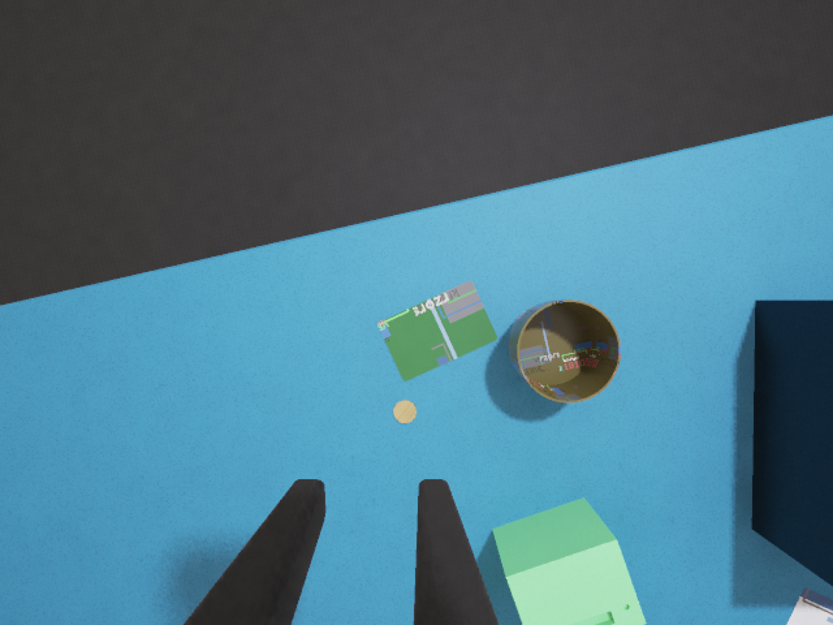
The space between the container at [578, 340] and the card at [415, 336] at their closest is 9 mm.
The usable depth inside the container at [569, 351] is 56 mm.
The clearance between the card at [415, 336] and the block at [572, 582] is 142 mm.
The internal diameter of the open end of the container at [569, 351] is 70 mm.
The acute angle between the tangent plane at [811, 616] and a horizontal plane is 0°.
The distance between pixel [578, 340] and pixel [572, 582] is 177 mm.
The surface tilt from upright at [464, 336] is 90°.
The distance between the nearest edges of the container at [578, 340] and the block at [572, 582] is 95 mm.
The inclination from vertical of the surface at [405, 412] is 90°.
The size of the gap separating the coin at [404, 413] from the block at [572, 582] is 112 mm.
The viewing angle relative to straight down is 2°.
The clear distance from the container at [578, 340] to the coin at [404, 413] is 87 mm.
